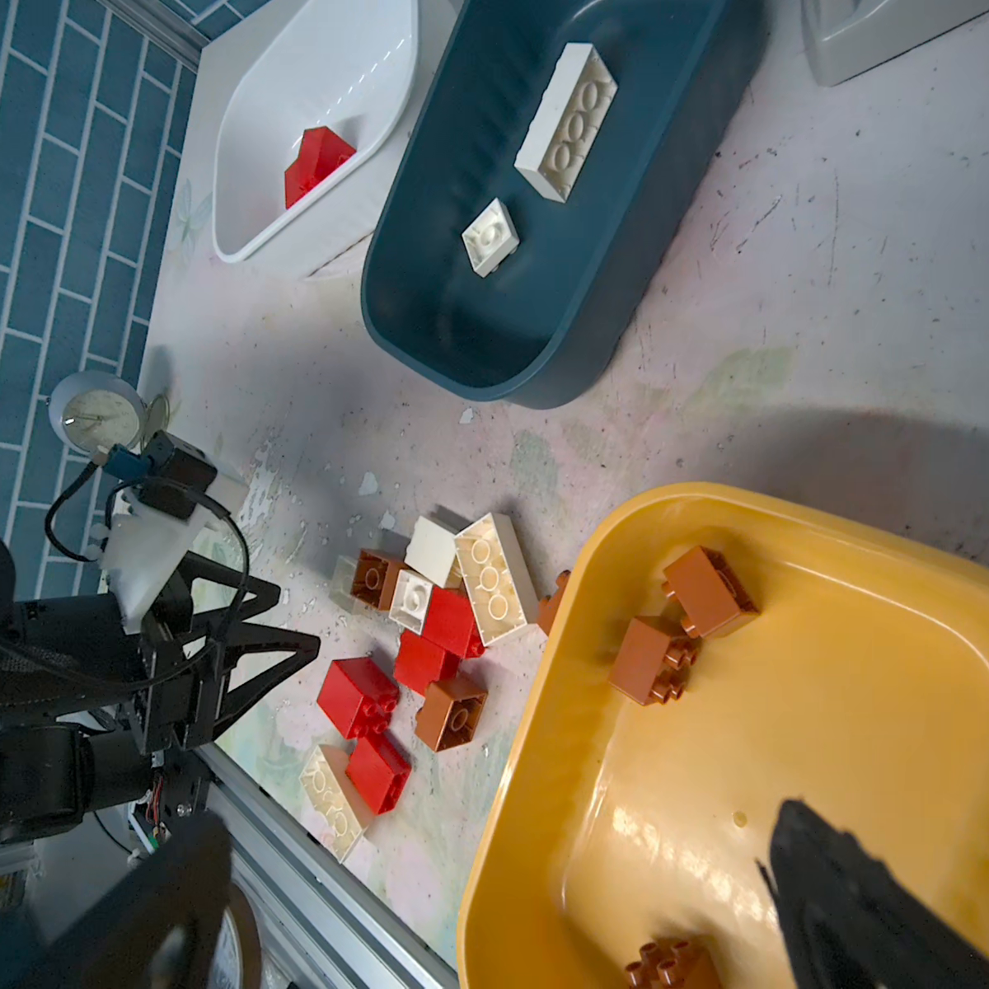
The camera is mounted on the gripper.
What is the depth value of the small white square seen at column 489, row 238?
about 35 centimetres
I'm wondering how far the small white square seen at column 489, row 238 is from the red lego seen at column 358, row 698.
about 29 centimetres
How wide is the red lego seen at column 358, row 698 where the fingers would close on it?
about 5 centimetres
The red lego seen at column 358, row 698 is how far from the camera?
about 36 centimetres
